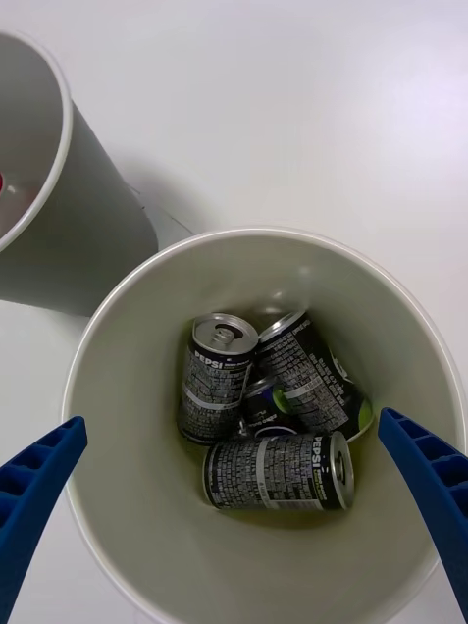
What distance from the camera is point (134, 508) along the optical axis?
0.23 m

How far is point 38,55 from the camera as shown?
27.7 centimetres

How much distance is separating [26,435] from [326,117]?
53.0 centimetres

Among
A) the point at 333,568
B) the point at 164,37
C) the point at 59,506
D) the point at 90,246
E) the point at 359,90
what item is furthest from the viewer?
the point at 164,37

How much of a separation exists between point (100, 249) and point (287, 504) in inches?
10.07

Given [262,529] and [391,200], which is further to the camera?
[391,200]

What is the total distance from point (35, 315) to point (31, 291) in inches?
7.35

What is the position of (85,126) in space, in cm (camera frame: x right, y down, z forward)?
(-11.2, -14.1, 29.0)

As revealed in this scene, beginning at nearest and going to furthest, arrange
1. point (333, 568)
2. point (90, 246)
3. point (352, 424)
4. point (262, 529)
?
point (333, 568) < point (262, 529) < point (352, 424) < point (90, 246)

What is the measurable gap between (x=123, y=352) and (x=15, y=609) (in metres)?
0.36

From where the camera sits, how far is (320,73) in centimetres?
49.0

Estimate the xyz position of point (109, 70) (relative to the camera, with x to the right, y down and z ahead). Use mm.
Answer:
(-181, -353, 556)

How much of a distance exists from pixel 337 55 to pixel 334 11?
0.07 metres

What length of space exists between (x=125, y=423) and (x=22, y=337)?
302 millimetres

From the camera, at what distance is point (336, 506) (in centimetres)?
25.6

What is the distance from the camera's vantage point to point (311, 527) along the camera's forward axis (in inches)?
10.46

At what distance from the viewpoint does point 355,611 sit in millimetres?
171

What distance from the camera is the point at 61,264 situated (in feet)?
1.01

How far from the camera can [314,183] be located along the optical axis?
0.46 meters

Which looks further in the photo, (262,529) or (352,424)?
(352,424)

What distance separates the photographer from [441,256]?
419mm

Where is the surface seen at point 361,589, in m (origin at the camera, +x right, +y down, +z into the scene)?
(0.062, 0.134, 0.184)

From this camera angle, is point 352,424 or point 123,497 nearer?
point 123,497
